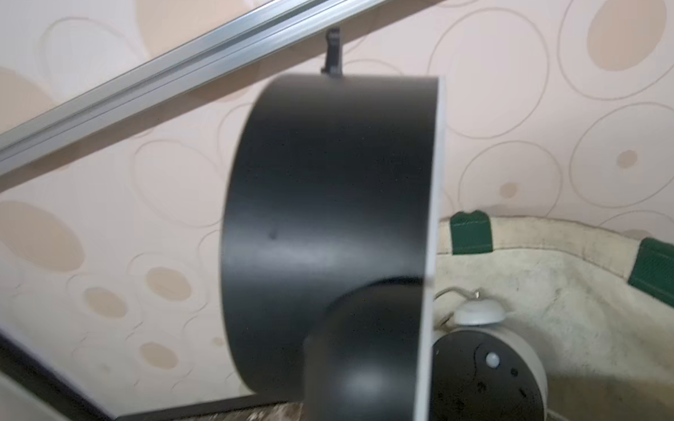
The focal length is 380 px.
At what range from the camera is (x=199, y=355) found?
62.0cm

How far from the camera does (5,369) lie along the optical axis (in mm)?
655

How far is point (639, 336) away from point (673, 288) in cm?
5.8

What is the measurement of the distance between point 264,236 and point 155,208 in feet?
1.465

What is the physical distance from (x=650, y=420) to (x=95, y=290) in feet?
2.170

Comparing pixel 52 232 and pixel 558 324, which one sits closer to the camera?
pixel 558 324

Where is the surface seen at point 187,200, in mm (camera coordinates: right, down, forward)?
(-162, -9, 465)

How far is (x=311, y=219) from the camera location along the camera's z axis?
0.073m

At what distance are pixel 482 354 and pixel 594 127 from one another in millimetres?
219

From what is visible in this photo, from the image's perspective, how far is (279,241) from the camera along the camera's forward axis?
0.074 metres

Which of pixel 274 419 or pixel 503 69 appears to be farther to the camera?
pixel 274 419

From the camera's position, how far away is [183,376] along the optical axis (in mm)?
657

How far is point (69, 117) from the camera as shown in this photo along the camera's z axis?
394 millimetres

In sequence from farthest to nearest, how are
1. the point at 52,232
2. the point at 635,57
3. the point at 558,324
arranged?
the point at 52,232 → the point at 558,324 → the point at 635,57

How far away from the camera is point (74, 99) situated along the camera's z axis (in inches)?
15.11

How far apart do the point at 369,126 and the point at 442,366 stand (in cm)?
32.4

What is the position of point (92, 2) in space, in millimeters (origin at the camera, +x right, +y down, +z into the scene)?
(-198, -160, 365)

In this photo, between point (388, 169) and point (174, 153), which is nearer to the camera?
point (388, 169)

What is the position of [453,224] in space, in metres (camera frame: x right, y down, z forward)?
(0.110, 0.013, 0.344)

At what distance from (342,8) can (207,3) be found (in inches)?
4.83

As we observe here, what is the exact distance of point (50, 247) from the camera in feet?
1.784

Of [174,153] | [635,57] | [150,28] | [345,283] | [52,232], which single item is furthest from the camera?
[52,232]

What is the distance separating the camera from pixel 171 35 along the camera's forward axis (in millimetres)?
365
